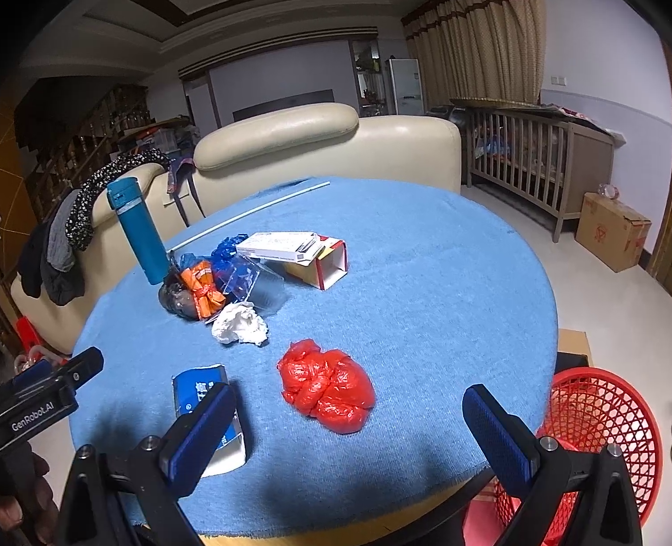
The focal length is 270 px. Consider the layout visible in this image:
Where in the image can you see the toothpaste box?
[200, 391]

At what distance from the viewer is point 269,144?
2.398ft

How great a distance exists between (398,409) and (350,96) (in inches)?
195.11

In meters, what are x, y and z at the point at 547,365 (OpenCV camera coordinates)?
(0.201, 0.081, 0.191)

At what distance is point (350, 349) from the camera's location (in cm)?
25.8

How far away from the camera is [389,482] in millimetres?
145

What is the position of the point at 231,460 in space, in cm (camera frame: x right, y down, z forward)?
(-8.4, 14.3, 16.6)

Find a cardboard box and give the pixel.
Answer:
[610,230]

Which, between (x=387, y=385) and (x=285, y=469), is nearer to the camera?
(x=285, y=469)

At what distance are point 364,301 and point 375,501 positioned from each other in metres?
0.216

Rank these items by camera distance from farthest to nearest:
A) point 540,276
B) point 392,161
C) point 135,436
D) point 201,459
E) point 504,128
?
point 504,128 > point 392,161 > point 540,276 > point 135,436 > point 201,459

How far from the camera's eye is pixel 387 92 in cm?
393.1

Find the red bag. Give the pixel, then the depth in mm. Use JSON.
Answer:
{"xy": [329, 389], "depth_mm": 182}

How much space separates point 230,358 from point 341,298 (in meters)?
0.147

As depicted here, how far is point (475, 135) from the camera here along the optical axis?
2.043m

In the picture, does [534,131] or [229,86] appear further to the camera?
[229,86]

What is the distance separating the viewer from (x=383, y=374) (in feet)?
0.745

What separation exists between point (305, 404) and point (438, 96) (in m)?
4.445

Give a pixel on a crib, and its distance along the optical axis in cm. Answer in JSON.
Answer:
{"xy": [539, 155], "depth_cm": 137.2}

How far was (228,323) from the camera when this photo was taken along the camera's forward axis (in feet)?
0.872

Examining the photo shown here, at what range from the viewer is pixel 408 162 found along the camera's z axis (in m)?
0.815

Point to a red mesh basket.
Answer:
(596, 417)
